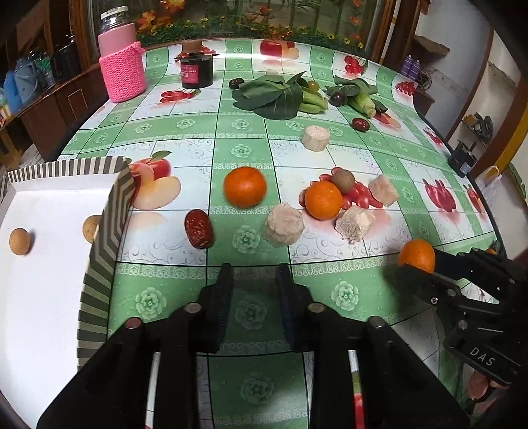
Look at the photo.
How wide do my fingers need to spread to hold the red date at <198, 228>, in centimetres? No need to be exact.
2

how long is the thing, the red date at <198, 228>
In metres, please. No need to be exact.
0.03

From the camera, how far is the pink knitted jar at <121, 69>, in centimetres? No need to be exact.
21

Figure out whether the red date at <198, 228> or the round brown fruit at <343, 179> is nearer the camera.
red date

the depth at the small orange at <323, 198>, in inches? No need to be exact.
6

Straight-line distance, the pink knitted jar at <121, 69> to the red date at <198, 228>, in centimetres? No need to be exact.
32

